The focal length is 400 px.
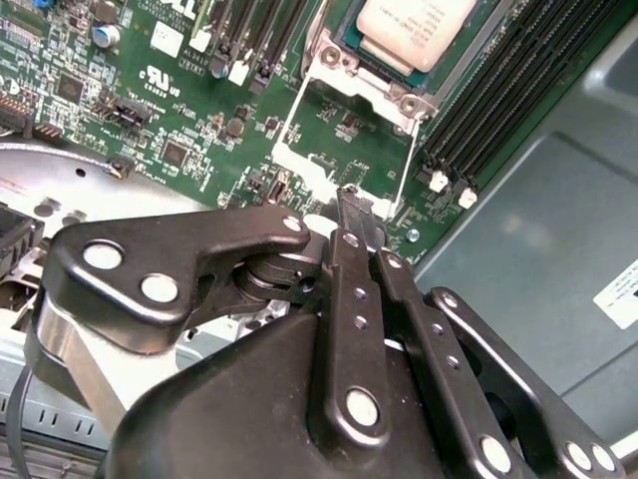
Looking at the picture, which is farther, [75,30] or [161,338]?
[75,30]

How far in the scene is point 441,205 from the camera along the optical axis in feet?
0.776

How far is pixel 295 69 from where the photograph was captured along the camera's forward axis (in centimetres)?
19.5

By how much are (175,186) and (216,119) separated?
0.049 m

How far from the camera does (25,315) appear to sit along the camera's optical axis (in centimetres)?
19.3

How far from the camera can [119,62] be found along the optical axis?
0.192 meters

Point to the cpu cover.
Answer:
(308, 169)

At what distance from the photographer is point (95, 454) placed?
0.224m

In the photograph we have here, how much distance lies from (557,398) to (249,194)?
0.180 meters

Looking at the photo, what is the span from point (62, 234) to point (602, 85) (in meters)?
0.229

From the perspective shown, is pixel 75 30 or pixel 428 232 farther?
pixel 428 232

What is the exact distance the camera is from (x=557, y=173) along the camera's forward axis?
0.612 ft

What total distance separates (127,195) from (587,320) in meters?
0.248

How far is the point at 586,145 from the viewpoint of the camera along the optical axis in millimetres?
177

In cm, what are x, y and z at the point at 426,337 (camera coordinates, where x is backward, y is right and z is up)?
(-9.0, 2.5, -2.3)

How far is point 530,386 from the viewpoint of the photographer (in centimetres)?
9.7

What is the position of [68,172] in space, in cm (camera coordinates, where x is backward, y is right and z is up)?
(-23.7, -15.2, 4.0)

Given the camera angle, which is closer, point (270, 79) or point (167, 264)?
point (167, 264)
